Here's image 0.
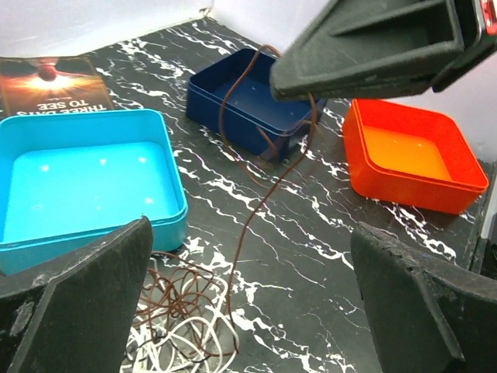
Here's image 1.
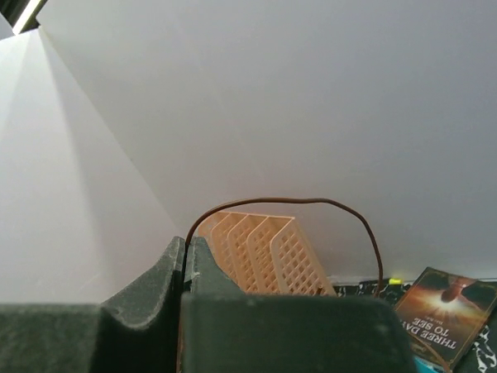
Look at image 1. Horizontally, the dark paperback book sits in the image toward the right.
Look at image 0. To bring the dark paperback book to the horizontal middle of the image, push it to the right.
